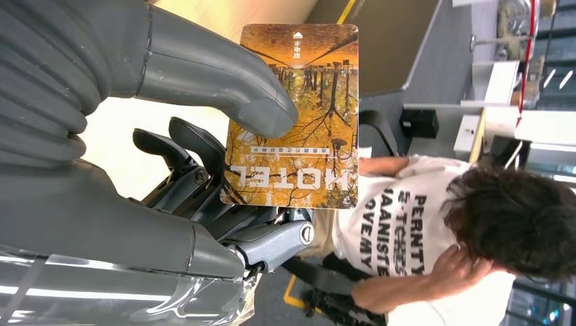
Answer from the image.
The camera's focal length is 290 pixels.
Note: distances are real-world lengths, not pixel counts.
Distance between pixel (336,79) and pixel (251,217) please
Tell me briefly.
They're about 72 millimetres apart.
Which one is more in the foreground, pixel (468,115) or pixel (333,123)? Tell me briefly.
Pretty sure it's pixel (333,123).
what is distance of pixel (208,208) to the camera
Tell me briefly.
140 millimetres from the camera.
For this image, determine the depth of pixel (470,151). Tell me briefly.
Pixel (470,151) sits about 2484 millimetres away.
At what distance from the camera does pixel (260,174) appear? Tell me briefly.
It's 122 millimetres away.
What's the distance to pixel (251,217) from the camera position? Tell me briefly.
It's about 135 millimetres away.
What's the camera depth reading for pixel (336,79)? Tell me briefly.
About 123 millimetres.
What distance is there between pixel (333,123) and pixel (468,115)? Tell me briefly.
It comes to 3054 millimetres.
